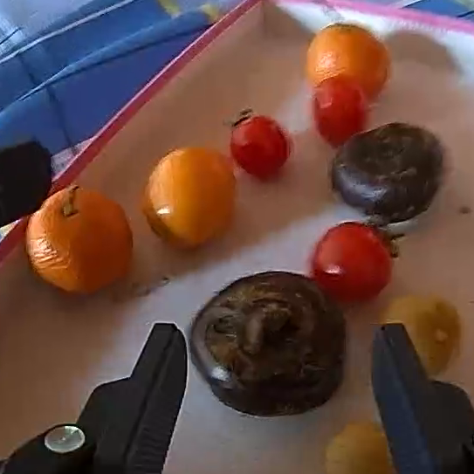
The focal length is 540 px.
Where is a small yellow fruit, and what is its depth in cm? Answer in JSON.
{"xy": [359, 456], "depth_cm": 12.8}
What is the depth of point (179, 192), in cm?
18.9
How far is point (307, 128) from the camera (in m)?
0.249
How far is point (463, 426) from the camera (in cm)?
8.0
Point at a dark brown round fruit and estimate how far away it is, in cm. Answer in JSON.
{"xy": [267, 342], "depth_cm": 14.8}
